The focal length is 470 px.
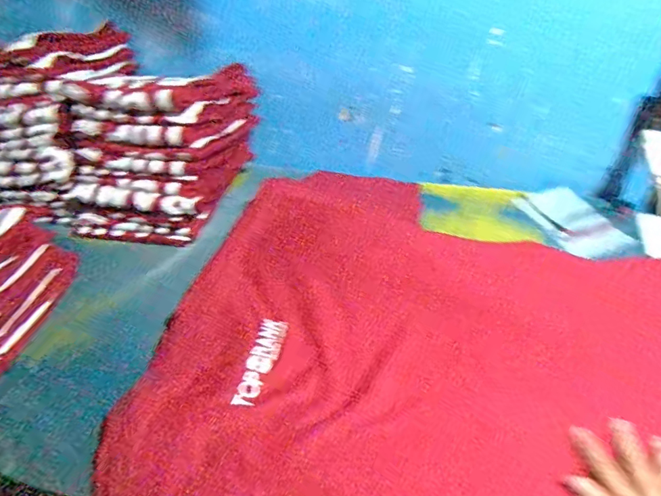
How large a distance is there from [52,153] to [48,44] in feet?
0.548

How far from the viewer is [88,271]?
2.418ft

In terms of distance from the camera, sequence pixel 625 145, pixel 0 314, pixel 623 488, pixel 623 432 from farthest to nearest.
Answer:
pixel 625 145, pixel 0 314, pixel 623 432, pixel 623 488

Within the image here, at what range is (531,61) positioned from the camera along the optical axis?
826 mm

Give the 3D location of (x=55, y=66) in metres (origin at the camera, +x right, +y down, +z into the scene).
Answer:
(-0.448, -0.296, 0.739)

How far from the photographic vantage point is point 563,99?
843 mm

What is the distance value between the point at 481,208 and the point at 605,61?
315 mm

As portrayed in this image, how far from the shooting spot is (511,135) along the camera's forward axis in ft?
2.950

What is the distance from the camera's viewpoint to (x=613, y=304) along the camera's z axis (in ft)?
2.426

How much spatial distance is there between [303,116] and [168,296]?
0.415 meters

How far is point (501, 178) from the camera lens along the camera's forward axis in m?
0.936

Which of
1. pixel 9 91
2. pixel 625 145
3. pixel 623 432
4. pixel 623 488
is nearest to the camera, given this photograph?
pixel 623 488

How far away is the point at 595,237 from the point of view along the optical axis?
0.781 meters

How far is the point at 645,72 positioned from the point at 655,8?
0.096 metres

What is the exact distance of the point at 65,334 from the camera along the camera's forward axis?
69.6 cm

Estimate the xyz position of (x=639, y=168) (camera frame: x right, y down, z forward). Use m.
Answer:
(0.547, -0.143, 0.849)

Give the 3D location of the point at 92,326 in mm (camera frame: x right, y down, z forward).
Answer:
(-369, 120, 729)

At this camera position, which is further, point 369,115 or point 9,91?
point 369,115

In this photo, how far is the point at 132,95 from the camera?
2.222 feet

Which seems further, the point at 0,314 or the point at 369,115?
the point at 369,115

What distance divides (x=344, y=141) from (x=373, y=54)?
17.2 centimetres

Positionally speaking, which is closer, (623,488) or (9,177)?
(623,488)

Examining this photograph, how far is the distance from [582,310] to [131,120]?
0.757 meters
